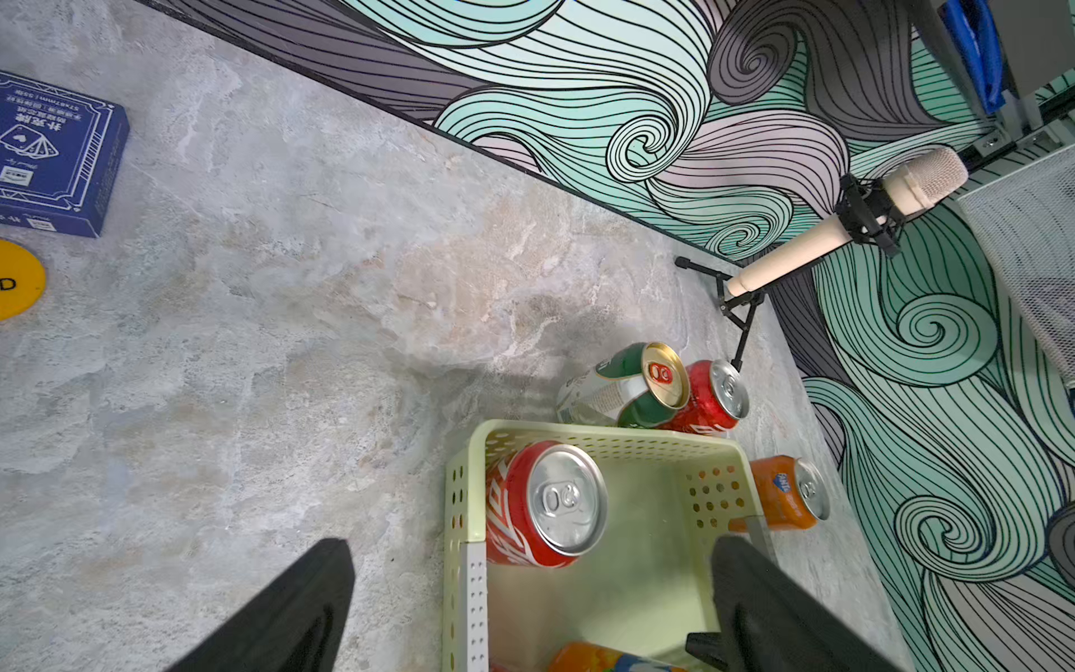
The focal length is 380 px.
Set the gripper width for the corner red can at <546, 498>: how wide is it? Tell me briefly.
Around 2.8 in, I'd say.
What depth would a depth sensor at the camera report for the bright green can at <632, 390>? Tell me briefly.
Close to 11.6 in.
